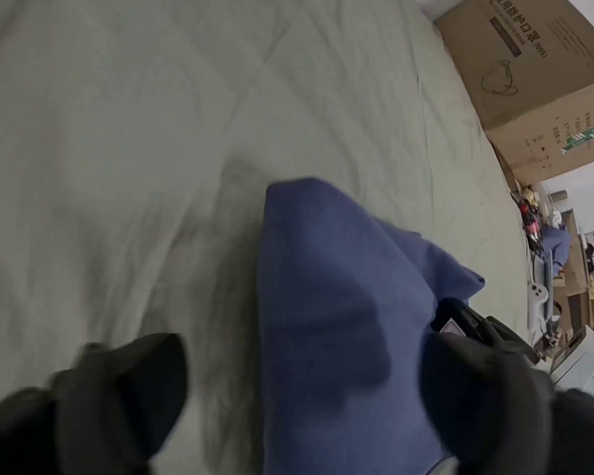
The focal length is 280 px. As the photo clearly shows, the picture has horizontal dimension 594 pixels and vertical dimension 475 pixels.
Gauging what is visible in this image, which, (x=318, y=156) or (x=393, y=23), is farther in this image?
(x=393, y=23)

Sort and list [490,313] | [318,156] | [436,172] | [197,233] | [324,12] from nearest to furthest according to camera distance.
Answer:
[197,233] → [318,156] → [324,12] → [436,172] → [490,313]

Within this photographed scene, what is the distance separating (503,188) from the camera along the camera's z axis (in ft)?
1.932

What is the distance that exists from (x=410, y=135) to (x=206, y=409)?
32.0 cm

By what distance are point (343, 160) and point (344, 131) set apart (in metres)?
0.030

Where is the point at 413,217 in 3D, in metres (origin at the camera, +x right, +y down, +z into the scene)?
(0.111, -0.018, 0.254)

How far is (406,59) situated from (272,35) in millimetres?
296

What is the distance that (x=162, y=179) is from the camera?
0.411 ft

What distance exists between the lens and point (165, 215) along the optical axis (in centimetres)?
12.4

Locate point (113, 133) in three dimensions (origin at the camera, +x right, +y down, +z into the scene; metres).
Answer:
(-0.091, -0.049, 0.113)

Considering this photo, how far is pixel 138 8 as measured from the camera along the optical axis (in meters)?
0.126

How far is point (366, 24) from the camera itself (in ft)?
1.048

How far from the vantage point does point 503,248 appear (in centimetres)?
46.4

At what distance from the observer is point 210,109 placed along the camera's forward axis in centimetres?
14.9

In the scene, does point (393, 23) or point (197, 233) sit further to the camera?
point (393, 23)

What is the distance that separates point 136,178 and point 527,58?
0.970 meters

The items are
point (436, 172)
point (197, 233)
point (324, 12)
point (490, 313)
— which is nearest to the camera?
point (197, 233)

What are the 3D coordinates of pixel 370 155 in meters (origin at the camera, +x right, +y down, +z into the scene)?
(0.065, -0.072, 0.233)

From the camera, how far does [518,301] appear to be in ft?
1.570

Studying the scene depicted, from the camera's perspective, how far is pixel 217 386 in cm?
12.0

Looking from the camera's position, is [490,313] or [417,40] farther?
[417,40]

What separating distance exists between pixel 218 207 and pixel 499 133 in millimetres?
837

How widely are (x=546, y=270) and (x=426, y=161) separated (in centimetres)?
82.8
